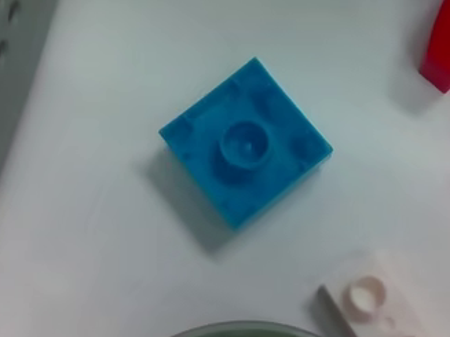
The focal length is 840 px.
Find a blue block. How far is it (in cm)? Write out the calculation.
Location: (244, 142)
Edge pixels: (196, 181), (294, 105)
Apparent span = sqrt((294 - 196)^2 + (181 - 105)^2) = 124 px
Actual span: about 3.1 cm
Depth = focal length * actual span / apparent span = 840 * 3.1 / 124 = 21.0 cm
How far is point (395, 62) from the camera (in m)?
0.23
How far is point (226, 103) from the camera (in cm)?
21.5
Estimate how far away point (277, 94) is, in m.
0.21
